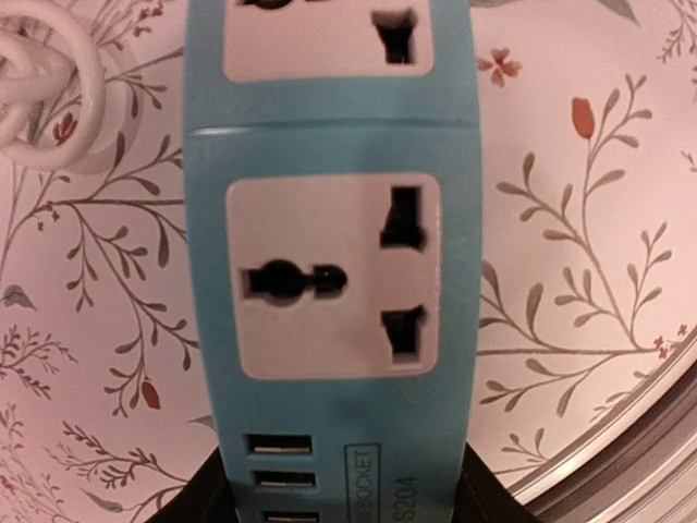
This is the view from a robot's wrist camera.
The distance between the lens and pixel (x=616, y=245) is 8.1 cm.
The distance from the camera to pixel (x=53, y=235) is 10.2 cm.
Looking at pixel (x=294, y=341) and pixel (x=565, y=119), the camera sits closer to pixel (x=294, y=341).
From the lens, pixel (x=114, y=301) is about 10.2 cm away.
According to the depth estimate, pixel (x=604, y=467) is 9.4 cm from the camera.
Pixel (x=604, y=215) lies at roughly 8.0 cm from the camera.
